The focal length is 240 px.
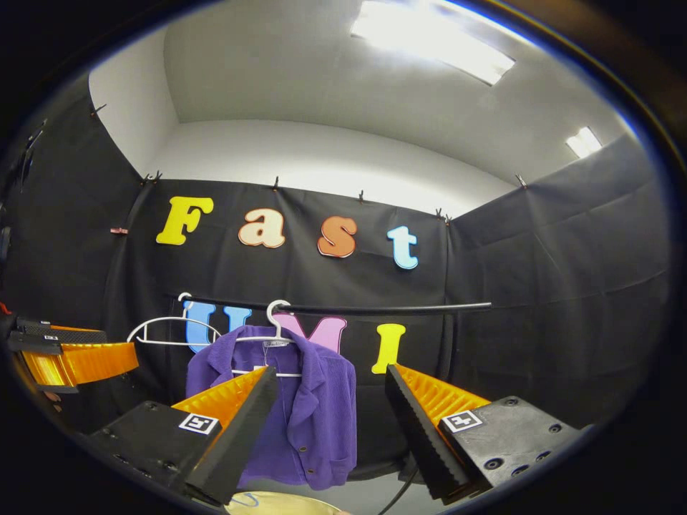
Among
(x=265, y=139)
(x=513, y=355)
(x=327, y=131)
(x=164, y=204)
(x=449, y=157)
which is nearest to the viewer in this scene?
(x=513, y=355)

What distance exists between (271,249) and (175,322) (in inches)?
24.00

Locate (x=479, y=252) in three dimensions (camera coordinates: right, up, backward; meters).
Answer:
(0.793, 0.040, -1.164)

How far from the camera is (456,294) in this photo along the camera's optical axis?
3.825ft

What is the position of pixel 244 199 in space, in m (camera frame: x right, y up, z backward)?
(-0.529, 0.362, -1.117)

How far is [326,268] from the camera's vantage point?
1092 millimetres

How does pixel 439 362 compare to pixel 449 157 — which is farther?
pixel 449 157

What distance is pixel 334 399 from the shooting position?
0.435 metres

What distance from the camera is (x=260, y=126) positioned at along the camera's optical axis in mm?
1869

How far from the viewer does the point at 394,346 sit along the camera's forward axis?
3.387 ft

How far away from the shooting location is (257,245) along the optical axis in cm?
103.8

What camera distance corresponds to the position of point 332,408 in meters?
0.420

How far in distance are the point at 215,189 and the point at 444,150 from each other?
8.585 ft

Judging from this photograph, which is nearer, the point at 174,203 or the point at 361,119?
the point at 174,203

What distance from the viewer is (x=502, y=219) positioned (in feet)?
3.609

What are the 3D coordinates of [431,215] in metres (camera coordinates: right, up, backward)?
(0.615, 0.330, -1.484)

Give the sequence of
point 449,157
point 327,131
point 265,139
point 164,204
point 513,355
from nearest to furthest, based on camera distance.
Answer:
point 513,355
point 164,204
point 265,139
point 327,131
point 449,157

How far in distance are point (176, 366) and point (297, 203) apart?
1.130m

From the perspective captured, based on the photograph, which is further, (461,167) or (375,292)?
(461,167)

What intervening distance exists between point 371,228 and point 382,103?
1671 mm

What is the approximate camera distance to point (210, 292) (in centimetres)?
88.7

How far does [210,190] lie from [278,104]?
1.517 m

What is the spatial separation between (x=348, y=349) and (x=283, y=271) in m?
0.506
